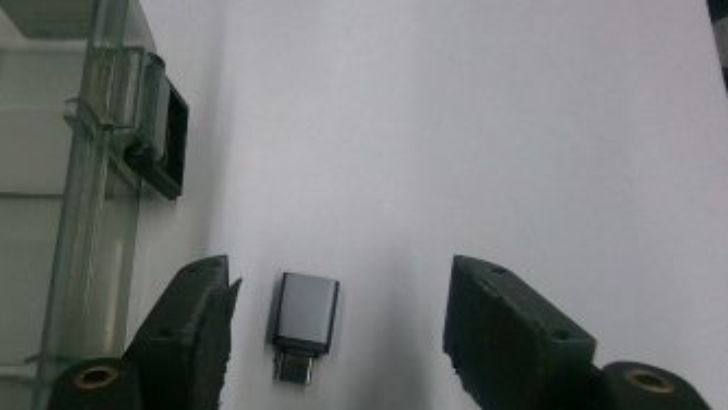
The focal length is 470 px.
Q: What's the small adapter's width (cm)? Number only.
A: 1.4
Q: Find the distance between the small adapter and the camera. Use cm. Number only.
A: 11.5
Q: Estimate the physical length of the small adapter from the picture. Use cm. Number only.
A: 2.6
